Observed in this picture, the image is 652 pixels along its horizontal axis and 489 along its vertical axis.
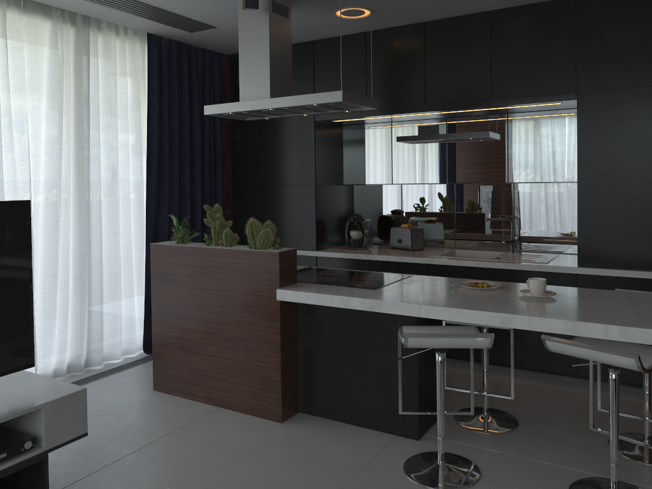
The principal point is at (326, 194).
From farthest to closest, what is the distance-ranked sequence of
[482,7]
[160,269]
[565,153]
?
1. [565,153]
2. [482,7]
3. [160,269]

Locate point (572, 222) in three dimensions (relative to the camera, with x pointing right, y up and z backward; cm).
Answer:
(192, -22, -437)

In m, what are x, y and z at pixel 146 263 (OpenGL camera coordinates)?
(-1.44, -0.55, -4.49)

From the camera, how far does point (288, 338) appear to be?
3206 millimetres

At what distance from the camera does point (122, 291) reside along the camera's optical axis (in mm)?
4391

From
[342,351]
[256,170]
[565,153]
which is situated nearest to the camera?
[342,351]

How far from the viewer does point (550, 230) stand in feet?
14.6

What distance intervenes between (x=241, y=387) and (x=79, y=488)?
39.7 inches

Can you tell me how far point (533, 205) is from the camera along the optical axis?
14.8 ft

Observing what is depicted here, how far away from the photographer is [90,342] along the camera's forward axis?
413cm

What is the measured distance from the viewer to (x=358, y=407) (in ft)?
10.1

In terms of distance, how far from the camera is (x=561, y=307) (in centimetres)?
258

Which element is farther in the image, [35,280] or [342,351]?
[35,280]

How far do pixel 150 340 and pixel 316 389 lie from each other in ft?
6.22

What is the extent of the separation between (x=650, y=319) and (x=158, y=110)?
3.69m

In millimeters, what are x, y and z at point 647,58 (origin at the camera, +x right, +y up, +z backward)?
(1999, 843, -3499)

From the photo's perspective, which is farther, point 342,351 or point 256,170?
point 256,170

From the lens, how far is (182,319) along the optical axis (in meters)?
3.53

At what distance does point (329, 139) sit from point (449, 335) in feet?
9.51

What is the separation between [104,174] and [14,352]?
215 cm

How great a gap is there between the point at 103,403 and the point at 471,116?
11.1 feet

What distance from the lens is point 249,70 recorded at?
3613 millimetres

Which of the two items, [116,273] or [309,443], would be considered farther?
[116,273]
